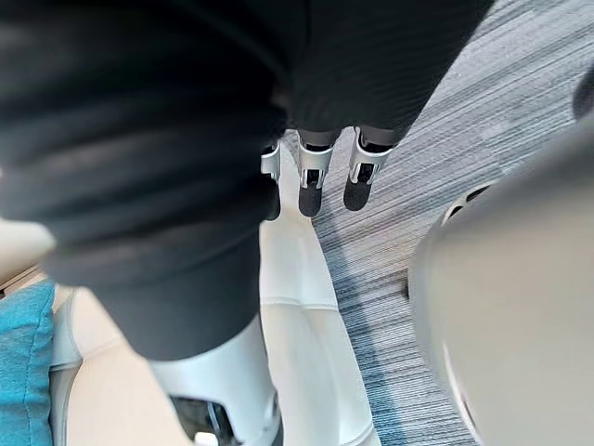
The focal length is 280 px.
* **the spot at x=489, y=92 observed depth:** 22.8 inches
* **depth at the spot at x=208, y=394:** 2.6 inches
* **further back: the spot at x=497, y=186 or the spot at x=28, y=351:** the spot at x=28, y=351
* **sensor-to-spot at x=77, y=307 distance:** 16.8 inches
* **depth excess of the spot at x=53, y=413 over the spot at x=185, y=205:** 13.8 inches
* **point-to-point distance the spot at x=489, y=92–the spot at x=208, y=394:** 29.5 inches
* **spatial distance the spot at x=77, y=307 to the spot at x=497, y=186:** 20.8 inches
